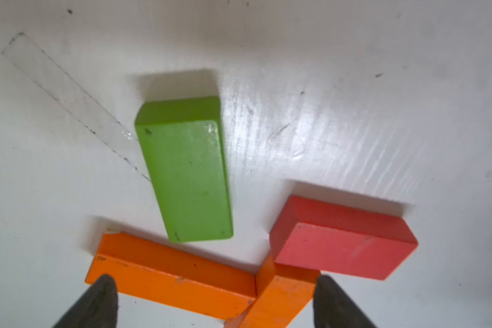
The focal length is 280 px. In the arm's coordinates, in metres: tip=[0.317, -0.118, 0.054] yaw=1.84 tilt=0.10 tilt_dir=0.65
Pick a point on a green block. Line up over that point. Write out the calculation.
Green block: at (179, 126)
Where the gripper would land: (213, 226)
Error right in the image ≈ -0.011 m
Error up in the image ≈ 0.046 m
Image right, in the arm's axes = (cos(yaw), sin(yaw)) = (cos(1.84), sin(1.84)) = (-0.266, 0.964)
Image up, in the arm's axes = (-sin(yaw), cos(yaw)) = (-0.964, -0.266)
Move = error right × image right + error up × image up = -0.011 × (-0.266, 0.964) + 0.046 × (-0.964, -0.266) = (-0.041, -0.023) m
Target = tip + move = (0.317, -0.118) + (-0.041, -0.023) = (0.276, -0.141) m
Length of the move = √((-0.041)² + (-0.023)²) = 0.047 m
Lined up to begin with (within 0.02 m)? 0.047 ≥ 0.02, so no
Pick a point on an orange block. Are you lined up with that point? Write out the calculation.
Orange block: at (157, 272)
Where the gripper would land: (213, 226)
Error right in the image ≈ -0.028 m
Error up in the image ≈ -0.039 m
Image right, in the arm's axes = (cos(yaw), sin(yaw)) = (cos(1.84), sin(1.84)) = (-0.266, 0.964)
Image up, in the arm's axes = (-sin(yaw), cos(yaw)) = (-0.964, -0.266)
Move = error right × image right + error up × image up = -0.028 × (-0.266, 0.964) + (-0.039) × (-0.964, -0.266) = (0.045, -0.017) m
Target = tip + move = (0.317, -0.118) + (0.045, -0.017) = (0.362, -0.135) m
Length of the move = √(0.045² + (-0.017)²) = 0.048 m
Lined up (within 0.02 m)? 0.048 ≥ 0.02, so no
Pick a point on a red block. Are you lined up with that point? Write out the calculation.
Red block: at (330, 238)
Where the gripper would land: (213, 226)
Error right in the image ≈ 0.051 m
Error up in the image ≈ -0.010 m
Image right, in the arm's axes = (cos(yaw), sin(yaw)) = (cos(1.84), sin(1.84)) = (-0.266, 0.964)
Image up, in the arm's axes = (-sin(yaw), cos(yaw)) = (-0.964, -0.266)
Move = error right × image right + error up × image up = 0.051 × (-0.266, 0.964) + (-0.010) × (-0.964, -0.266) = (-0.004, 0.052) m
Target = tip + move = (0.317, -0.118) + (-0.004, 0.052) = (0.313, -0.066) m
Length of the move = √((-0.004)² + 0.052²) = 0.052 m
Lined up (within 0.02 m)? 0.052 ≥ 0.02, so no
